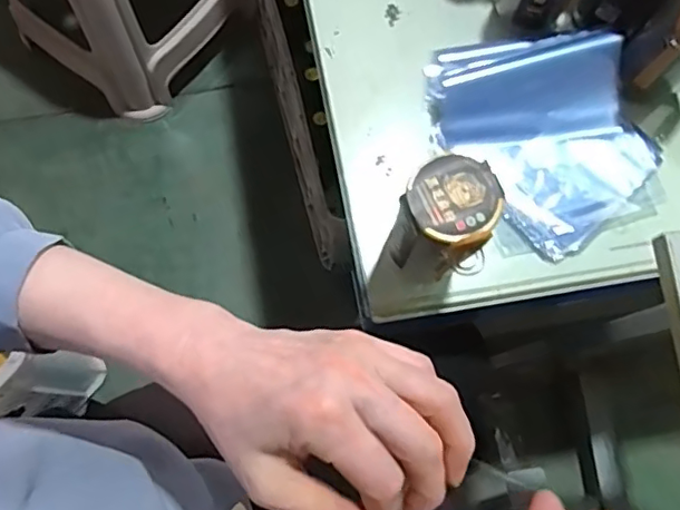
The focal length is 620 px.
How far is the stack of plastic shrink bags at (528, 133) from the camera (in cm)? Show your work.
Opposite edges: (438, 144), (655, 144)
Physical size: about 19.6 cm
Size in pixels = 655 - 438 = 217 px
Depth = focal length * physical size / size in pixels = 620 * 19.6 / 217 = 56.0 cm
